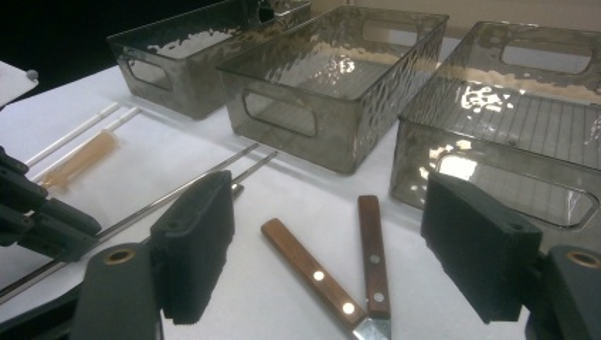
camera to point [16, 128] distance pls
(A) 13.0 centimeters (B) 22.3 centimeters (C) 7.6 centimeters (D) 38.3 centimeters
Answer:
(D) 38.3 centimeters
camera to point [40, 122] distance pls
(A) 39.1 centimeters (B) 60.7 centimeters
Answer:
(A) 39.1 centimeters
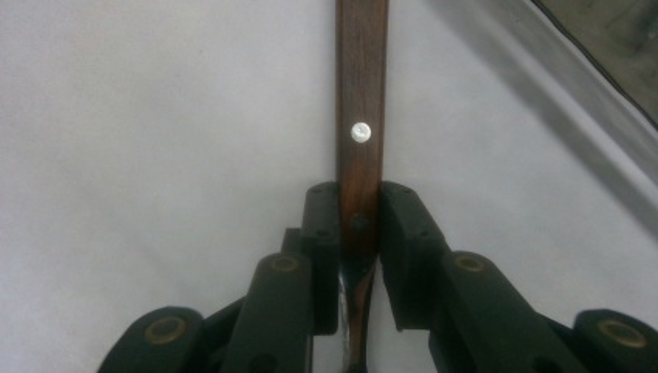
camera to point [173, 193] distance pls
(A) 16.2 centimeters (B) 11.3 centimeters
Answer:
(B) 11.3 centimeters
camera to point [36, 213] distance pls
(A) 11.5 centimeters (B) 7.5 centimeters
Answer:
(A) 11.5 centimeters
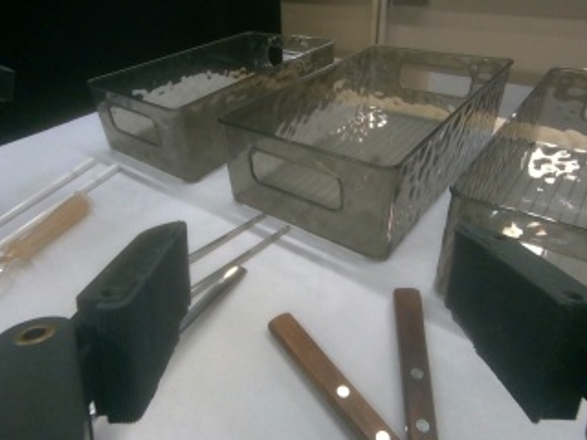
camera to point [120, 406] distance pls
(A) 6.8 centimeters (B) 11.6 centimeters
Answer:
(A) 6.8 centimeters
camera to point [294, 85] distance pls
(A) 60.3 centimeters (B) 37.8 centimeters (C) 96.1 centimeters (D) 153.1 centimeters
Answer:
(B) 37.8 centimeters
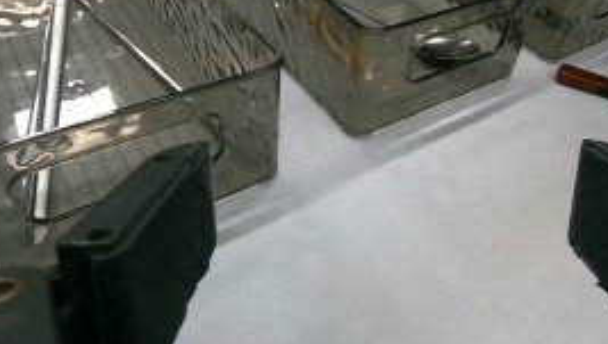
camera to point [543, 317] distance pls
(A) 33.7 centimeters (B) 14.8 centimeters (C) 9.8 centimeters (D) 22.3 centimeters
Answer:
(D) 22.3 centimeters
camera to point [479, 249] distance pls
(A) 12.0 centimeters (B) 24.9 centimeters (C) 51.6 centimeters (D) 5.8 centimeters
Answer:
(B) 24.9 centimeters
